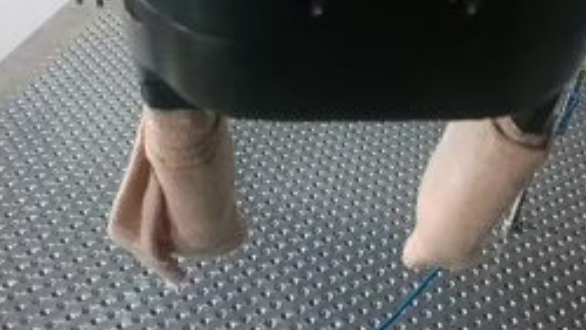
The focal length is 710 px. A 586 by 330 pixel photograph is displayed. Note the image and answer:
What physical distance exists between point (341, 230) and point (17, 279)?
0.913ft

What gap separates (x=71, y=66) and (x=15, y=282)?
36.5 cm

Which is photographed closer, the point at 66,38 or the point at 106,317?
the point at 106,317

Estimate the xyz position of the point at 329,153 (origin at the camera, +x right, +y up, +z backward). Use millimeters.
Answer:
(38, 12, -752)

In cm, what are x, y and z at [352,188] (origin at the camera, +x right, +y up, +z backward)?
(5.9, -2.3, -70.3)

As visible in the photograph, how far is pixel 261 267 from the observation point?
23.64 inches

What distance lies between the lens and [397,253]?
0.629 metres

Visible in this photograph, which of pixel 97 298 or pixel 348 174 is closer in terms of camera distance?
pixel 97 298

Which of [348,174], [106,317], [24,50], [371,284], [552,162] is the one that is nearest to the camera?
[106,317]

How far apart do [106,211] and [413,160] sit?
32.0 cm

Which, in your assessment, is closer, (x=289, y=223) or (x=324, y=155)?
(x=289, y=223)

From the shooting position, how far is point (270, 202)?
674 mm

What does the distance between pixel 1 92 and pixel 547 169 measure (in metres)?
0.602

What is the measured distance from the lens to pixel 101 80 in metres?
0.837

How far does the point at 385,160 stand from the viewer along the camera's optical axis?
0.750 meters

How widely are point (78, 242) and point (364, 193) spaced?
10.70 inches

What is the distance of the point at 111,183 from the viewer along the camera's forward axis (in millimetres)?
679

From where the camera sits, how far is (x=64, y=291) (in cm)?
56.1

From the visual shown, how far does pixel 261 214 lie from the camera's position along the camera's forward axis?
2.163 ft

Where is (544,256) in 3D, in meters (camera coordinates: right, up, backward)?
(0.227, -0.082, -0.642)

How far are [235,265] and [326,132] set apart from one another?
237mm

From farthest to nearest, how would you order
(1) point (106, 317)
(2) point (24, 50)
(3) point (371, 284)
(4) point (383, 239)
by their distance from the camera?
(2) point (24, 50), (4) point (383, 239), (3) point (371, 284), (1) point (106, 317)

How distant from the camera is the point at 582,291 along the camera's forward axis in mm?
609
